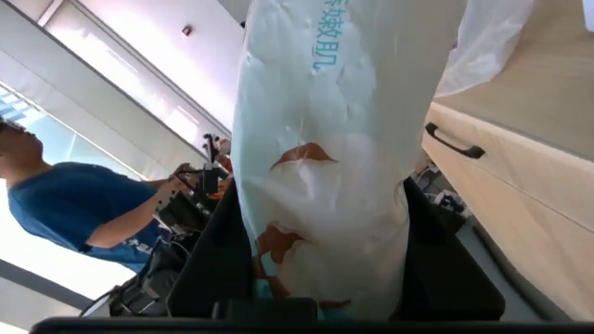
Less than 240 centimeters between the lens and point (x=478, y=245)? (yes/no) Yes
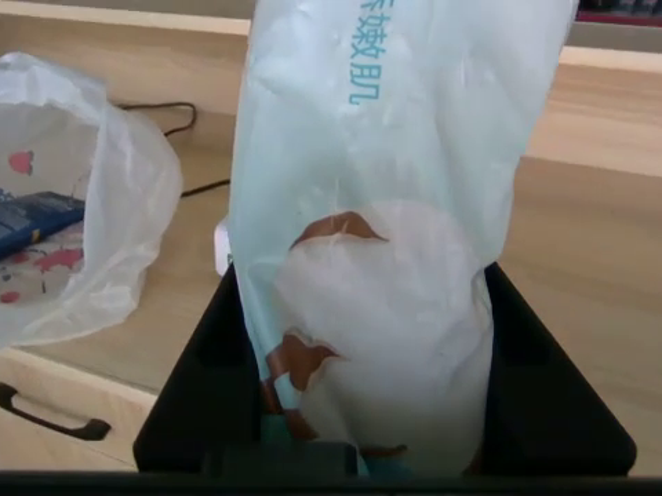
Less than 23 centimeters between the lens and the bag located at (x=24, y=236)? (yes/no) No
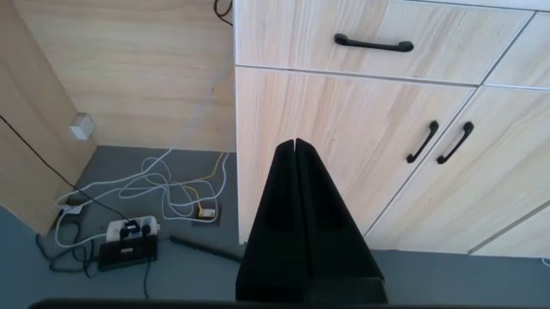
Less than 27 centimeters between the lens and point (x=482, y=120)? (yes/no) No
